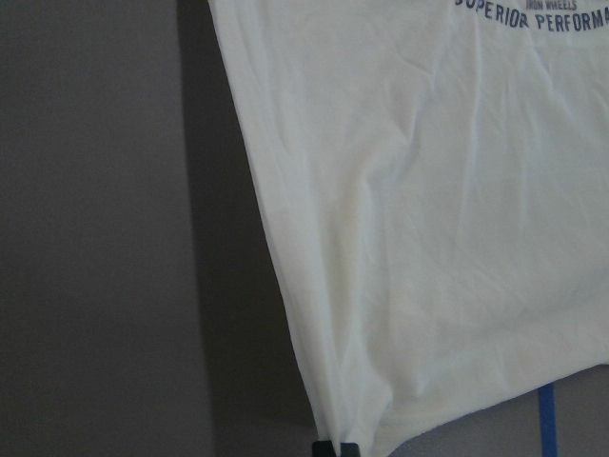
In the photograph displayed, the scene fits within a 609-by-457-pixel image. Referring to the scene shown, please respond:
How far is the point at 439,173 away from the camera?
23.9 cm

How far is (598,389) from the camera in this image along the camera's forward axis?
255 mm

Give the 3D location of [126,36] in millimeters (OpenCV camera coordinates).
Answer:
(-83, -91, 206)

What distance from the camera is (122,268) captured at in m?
0.199

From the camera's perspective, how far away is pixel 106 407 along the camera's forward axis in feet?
0.636

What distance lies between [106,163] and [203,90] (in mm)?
56

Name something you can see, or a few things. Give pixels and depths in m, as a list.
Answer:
- cloth (419, 239): 0.234 m

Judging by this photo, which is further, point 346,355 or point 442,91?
point 442,91

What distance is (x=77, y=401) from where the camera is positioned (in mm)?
192

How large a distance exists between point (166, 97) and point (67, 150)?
0.051m

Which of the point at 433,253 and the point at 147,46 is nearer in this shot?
the point at 147,46

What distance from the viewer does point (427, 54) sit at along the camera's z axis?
0.792 feet

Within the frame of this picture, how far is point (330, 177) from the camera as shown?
0.220 m

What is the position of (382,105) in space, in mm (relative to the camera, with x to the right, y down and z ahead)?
(40, -66, 232)

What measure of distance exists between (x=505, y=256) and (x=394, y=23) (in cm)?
14.1

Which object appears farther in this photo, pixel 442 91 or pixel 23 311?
pixel 442 91

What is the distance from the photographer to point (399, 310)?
0.733 feet

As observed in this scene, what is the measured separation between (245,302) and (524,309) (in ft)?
0.500
